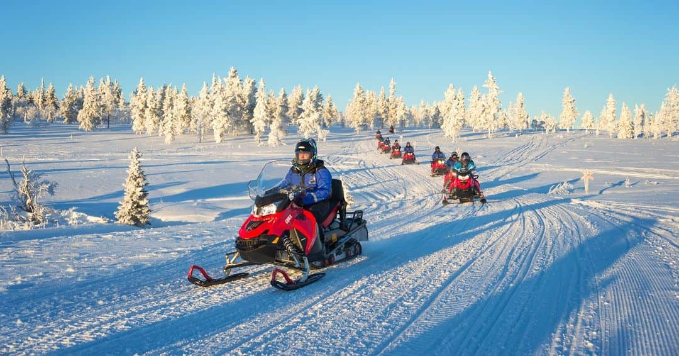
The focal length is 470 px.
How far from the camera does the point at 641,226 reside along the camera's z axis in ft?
37.4

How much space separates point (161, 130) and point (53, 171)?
1622 inches

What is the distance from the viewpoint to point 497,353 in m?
4.11

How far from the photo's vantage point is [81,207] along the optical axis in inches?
893

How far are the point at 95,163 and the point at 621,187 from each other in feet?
121

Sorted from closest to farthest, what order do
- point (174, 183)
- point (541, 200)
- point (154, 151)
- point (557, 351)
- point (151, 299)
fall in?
point (557, 351) → point (151, 299) → point (541, 200) → point (174, 183) → point (154, 151)

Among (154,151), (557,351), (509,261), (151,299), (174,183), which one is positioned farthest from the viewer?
(154,151)

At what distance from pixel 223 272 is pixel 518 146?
182 feet

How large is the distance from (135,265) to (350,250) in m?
3.44

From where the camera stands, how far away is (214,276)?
6727 mm

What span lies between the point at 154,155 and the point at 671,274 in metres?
45.9

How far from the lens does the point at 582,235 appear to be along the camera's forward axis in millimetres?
10117

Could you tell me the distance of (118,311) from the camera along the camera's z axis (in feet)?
16.6

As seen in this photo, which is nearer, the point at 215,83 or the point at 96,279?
the point at 96,279

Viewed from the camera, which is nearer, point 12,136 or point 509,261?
point 509,261

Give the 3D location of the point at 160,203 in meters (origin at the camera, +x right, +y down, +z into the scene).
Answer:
(-9.02, 1.28, 23.59)

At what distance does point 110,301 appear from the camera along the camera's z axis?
17.7 ft

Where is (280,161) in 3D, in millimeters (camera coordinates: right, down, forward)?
(-981, -275, 7727)

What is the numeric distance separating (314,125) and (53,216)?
46759mm

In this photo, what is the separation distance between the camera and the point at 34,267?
22.0 feet

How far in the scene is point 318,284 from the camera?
6.37m

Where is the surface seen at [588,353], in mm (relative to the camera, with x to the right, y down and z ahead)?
(2196, 1543, 4121)
